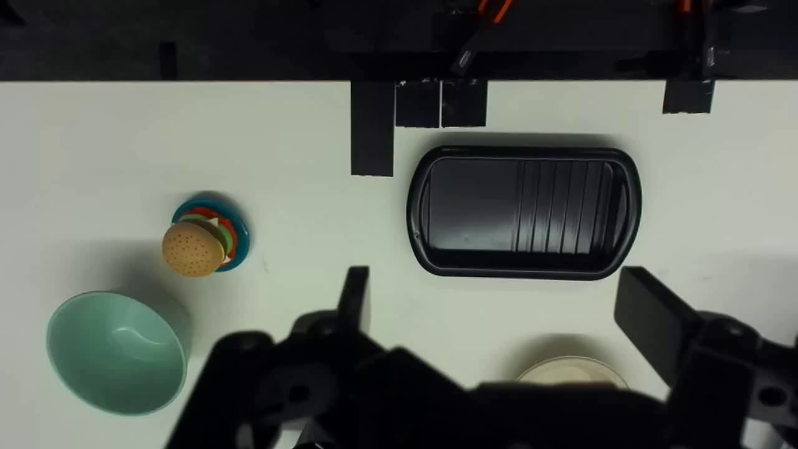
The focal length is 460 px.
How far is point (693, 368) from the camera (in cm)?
9.2
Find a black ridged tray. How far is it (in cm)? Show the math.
Location: (527, 212)
Edges: (406, 210), (641, 215)
Size in the image = √((641 - 406)² + (215 - 210)²) = 235 px
True size ≈ 26.4 cm
Distance = focal length · true size / size in the image = 460 · 26.4 / 235 = 51.7 cm
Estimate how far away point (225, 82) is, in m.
0.520
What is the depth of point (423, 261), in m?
0.545
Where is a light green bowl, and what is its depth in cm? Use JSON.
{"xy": [119, 355], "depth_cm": 60.3}
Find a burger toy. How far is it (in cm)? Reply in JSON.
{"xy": [194, 249], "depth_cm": 51.7}
